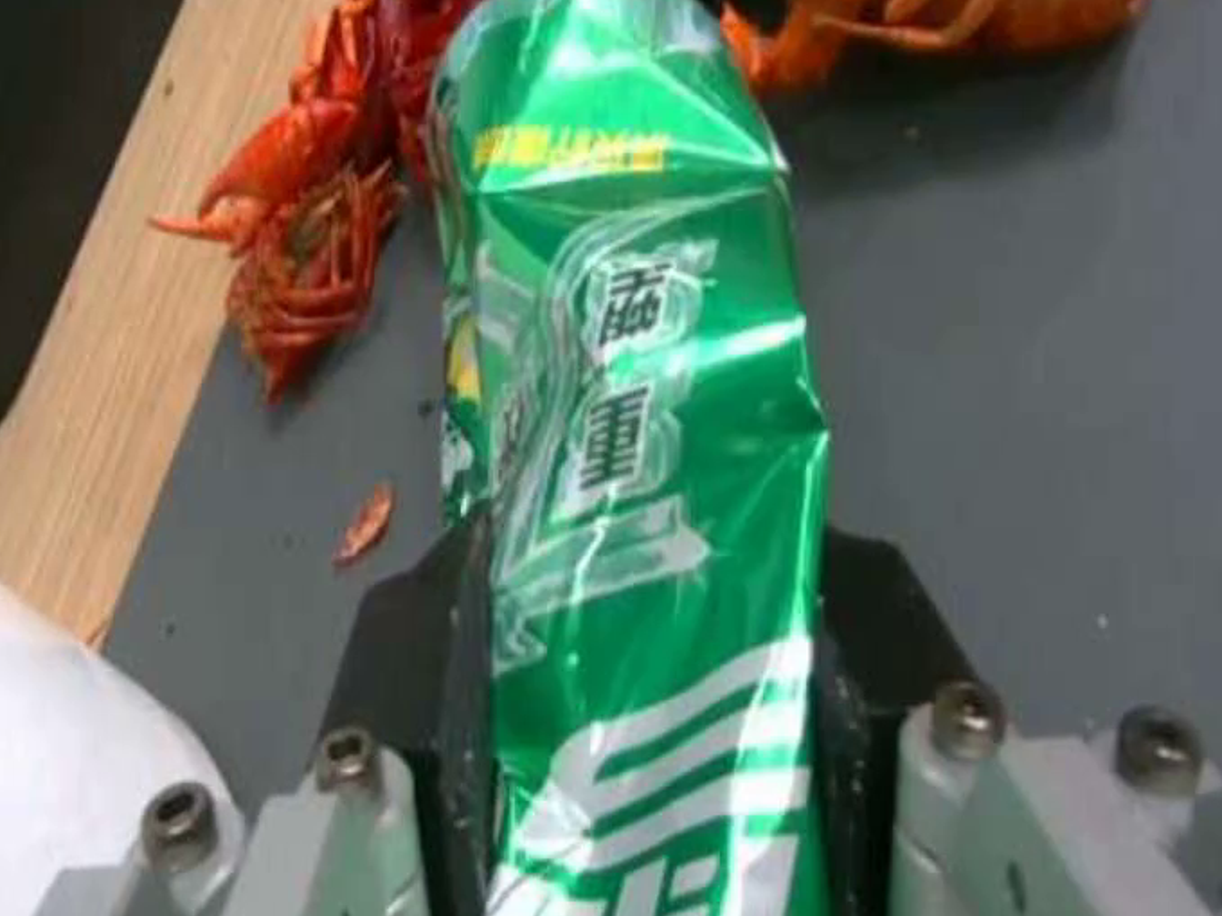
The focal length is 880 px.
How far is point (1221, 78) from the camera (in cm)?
13.4
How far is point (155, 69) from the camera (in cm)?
37.5
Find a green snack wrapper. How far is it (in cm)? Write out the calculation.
Pixel: (634, 414)
Endpoints: (495, 549), (818, 535)
Apparent size = √((818 - 495)² + (549 - 535)²) = 323 px
Actual size ≈ 3.9 cm
Depth = focal length · actual size / apparent size = 880 · 3.9 / 323 = 10.6 cm
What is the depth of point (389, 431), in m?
0.215
